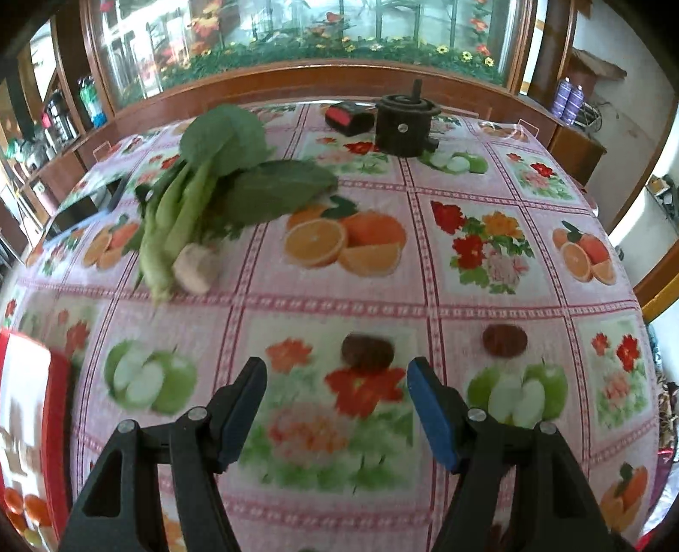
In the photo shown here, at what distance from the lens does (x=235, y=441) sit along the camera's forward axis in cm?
6.8

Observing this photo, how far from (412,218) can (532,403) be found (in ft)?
0.535

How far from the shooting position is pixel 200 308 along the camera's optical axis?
0.154 metres

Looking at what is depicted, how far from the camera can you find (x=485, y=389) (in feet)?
0.418

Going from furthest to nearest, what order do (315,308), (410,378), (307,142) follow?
(307,142), (315,308), (410,378)

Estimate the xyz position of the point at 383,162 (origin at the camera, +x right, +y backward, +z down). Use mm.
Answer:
(45, -252, -117)

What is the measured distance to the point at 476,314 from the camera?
0.155 m

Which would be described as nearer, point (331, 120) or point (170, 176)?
point (170, 176)

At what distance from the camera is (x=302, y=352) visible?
0.461ft

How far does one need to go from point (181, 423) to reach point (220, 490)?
0.242ft

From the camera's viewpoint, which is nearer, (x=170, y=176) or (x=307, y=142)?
(x=170, y=176)

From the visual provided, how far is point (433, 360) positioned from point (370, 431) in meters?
0.054

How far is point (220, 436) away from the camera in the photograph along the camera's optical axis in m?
0.062

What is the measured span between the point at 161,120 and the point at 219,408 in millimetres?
1273

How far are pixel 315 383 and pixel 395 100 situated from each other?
0.269 m

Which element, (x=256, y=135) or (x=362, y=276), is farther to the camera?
(x=256, y=135)

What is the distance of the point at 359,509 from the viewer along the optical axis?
0.092 metres

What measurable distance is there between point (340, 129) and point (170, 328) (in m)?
0.278

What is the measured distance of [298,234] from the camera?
190mm

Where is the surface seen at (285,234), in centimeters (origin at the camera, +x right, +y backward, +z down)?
(-3.9, -19.0, -3.0)

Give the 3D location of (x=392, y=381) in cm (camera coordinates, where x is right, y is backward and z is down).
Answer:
(2.9, -13.2, 5.7)

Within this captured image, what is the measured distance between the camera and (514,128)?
12.60 inches

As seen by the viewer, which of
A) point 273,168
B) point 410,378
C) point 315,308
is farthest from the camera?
point 273,168
